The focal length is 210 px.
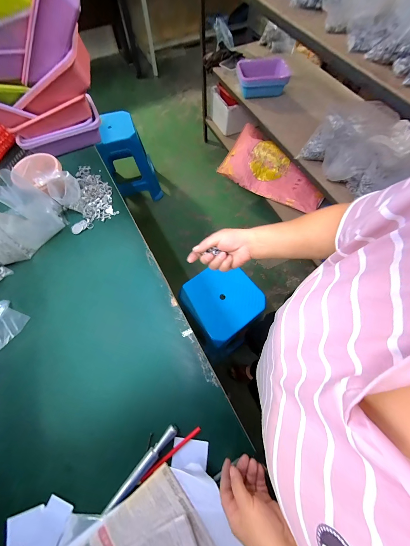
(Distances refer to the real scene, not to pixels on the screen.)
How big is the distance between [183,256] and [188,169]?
0.797 metres

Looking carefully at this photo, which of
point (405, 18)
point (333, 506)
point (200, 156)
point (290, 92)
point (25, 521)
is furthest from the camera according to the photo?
point (200, 156)

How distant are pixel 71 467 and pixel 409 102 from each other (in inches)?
47.04

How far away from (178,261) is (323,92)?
1.229 meters

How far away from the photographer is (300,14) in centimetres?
69.8

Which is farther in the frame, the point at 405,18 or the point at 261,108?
the point at 261,108

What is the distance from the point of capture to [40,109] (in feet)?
2.315

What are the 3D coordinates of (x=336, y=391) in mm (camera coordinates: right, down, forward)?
(109, 98, 173)

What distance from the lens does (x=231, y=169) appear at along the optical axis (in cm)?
139.7

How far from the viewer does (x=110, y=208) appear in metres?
0.735

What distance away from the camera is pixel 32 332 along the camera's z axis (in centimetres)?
58.3

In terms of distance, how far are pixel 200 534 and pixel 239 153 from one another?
1608 millimetres

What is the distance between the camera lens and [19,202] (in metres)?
0.590

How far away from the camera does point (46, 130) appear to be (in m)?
0.763

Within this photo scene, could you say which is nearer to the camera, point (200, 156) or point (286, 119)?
point (286, 119)

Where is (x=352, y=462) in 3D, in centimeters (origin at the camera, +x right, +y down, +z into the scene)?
(10.8, 13.9, 15.2)

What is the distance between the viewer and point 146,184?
61.46 inches

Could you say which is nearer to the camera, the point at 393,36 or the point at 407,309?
the point at 407,309

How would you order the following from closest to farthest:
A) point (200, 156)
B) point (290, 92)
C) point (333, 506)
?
point (333, 506)
point (290, 92)
point (200, 156)

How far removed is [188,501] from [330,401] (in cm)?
37.5

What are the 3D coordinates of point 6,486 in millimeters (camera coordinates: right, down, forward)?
(-429, 462, 450)

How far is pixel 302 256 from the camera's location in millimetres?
377

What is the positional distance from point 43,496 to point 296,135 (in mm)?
1596
